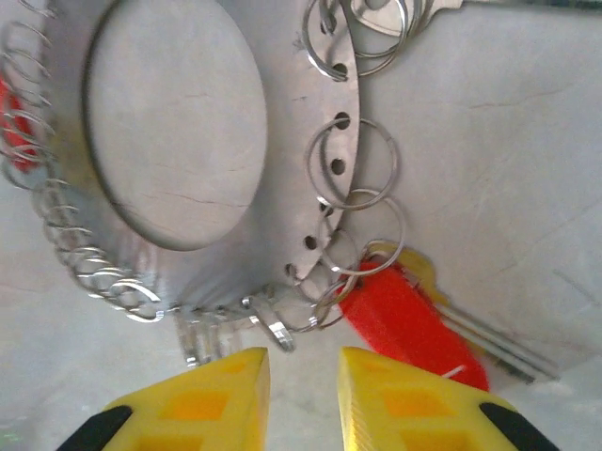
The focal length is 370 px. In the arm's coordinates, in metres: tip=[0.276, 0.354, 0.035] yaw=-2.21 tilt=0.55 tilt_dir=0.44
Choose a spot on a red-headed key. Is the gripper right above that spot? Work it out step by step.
Red-headed key: pixel (404, 324)
Going straight down, the gripper lands at: (336, 329)
Gap right in the image ≈ 0.021 m
Gap up in the image ≈ 0.008 m
Image right, in the arm's axes = (cos(yaw), sin(yaw)) = (cos(-2.21), sin(-2.21)) = (-0.597, -0.803)
Image up, in the arm's axes = (-sin(yaw), cos(yaw)) = (0.803, -0.597)
Move = gap right · image right + gap up · image up = 0.021 · (-0.597, -0.803) + 0.008 · (0.803, -0.597) = (-0.006, -0.022) m
Target = tip + move = (0.276, 0.354) + (-0.006, -0.022) = (0.270, 0.332) m
Distance to move = √((-0.006)² + (-0.022)²) = 0.023 m
Lined up (within 0.02 m)? 0.023 ≥ 0.02, so no
